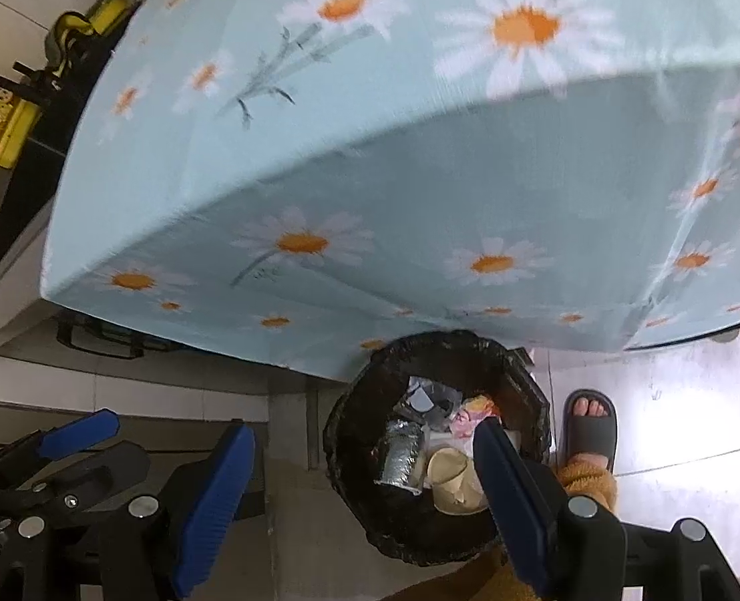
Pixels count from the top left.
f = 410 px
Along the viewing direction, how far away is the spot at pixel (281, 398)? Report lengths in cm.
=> Approximately 113.0cm.
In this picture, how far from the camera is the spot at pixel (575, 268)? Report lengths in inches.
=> Looks like 8.3in.
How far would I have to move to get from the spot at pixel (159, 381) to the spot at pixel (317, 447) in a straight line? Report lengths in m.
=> Best guess: 0.460m.
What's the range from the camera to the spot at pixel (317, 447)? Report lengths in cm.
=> Roughly 104.7cm.
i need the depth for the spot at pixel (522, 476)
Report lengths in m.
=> About 0.085m.
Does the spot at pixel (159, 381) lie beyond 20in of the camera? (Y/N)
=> Y.
